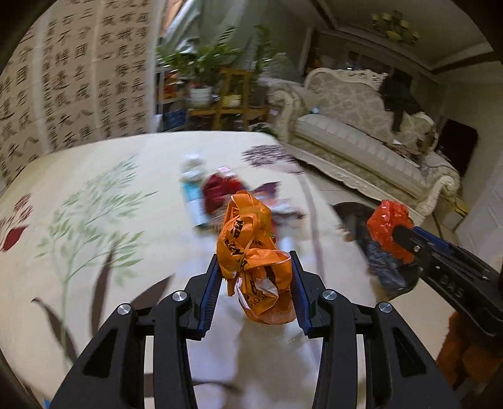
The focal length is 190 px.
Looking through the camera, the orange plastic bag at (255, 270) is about 4 inches away.
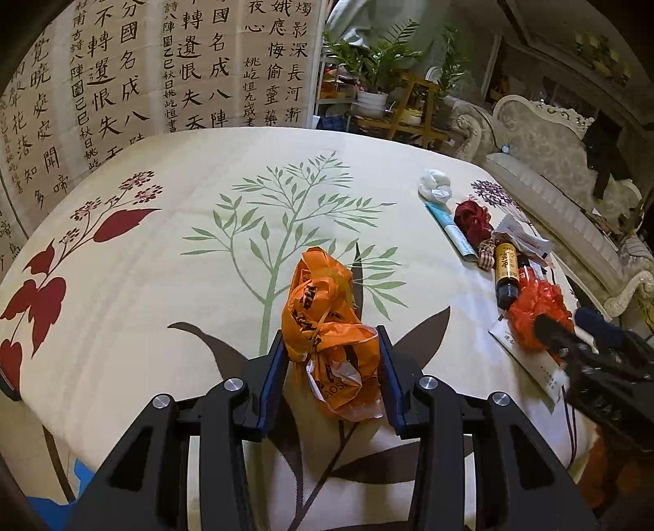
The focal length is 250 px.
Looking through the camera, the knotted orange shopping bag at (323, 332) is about 4 inches away.
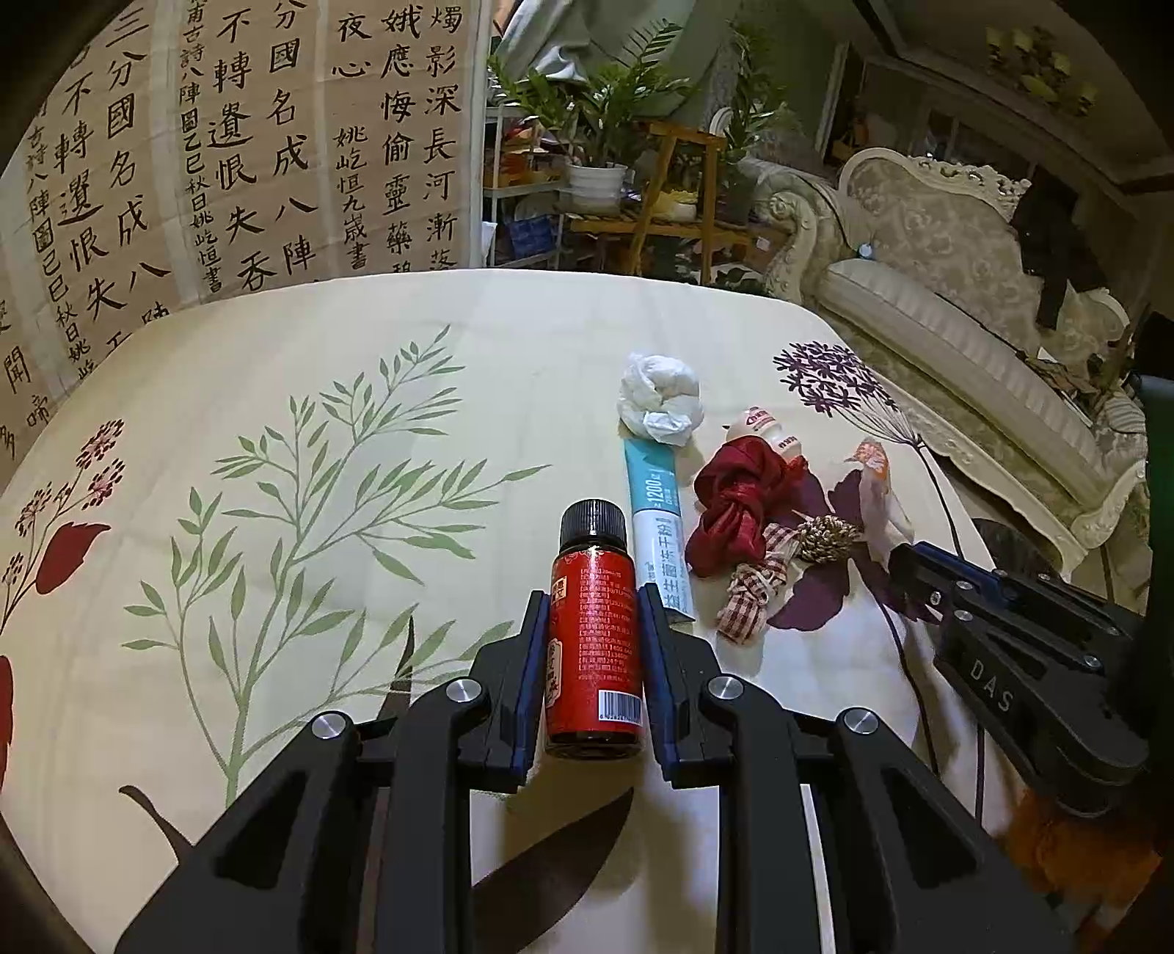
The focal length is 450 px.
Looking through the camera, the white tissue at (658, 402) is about 8 inches away.
